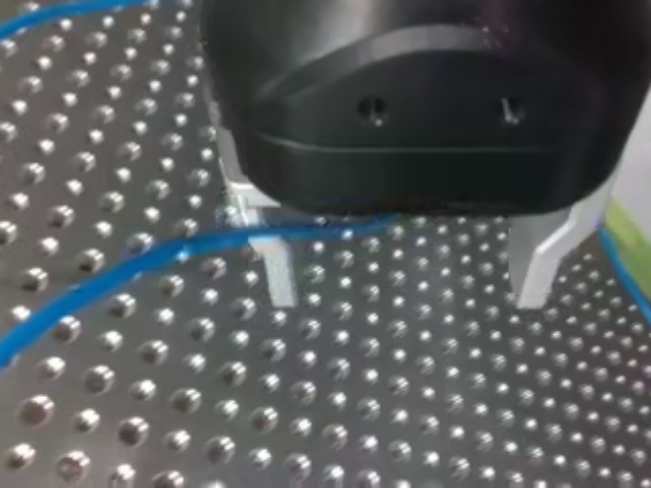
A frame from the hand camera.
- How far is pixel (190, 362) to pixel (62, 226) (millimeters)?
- 66 mm.
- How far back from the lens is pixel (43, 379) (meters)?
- 0.193 m.
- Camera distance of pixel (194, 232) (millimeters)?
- 250 mm.
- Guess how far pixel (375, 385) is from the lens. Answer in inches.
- 9.8 in.
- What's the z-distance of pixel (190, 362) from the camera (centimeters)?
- 21.7 cm.
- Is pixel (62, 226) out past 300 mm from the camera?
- No.
